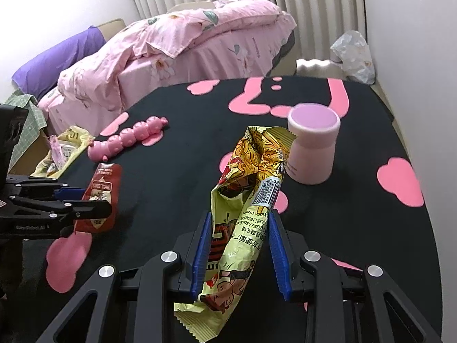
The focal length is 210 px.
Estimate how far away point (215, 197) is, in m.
0.131
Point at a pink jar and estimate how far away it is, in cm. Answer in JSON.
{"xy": [312, 143], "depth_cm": 17.6}
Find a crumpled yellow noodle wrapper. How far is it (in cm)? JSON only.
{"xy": [245, 208], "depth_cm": 12.2}
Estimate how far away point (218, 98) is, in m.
0.393
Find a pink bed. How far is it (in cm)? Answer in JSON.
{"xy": [187, 40], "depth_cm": 47.7}
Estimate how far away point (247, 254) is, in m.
0.105
